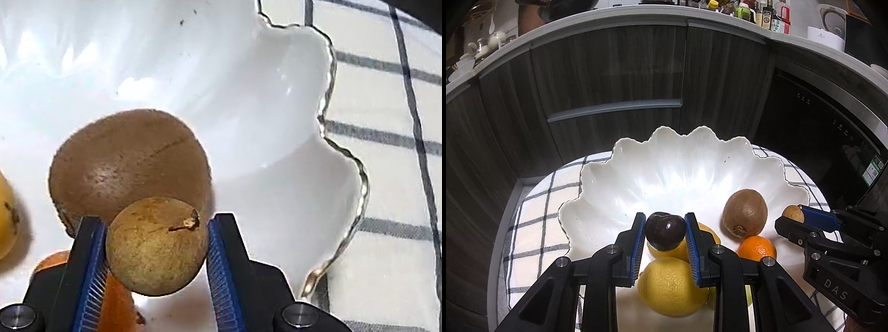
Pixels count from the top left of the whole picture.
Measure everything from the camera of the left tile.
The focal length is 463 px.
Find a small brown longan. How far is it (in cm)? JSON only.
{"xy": [156, 247], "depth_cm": 11.1}
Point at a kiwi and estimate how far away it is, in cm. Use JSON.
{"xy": [130, 165], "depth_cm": 16.2}
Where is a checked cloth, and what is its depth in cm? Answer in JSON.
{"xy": [432, 130], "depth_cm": 22.8}
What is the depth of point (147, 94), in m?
0.240
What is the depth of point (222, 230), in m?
0.108
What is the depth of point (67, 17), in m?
0.255
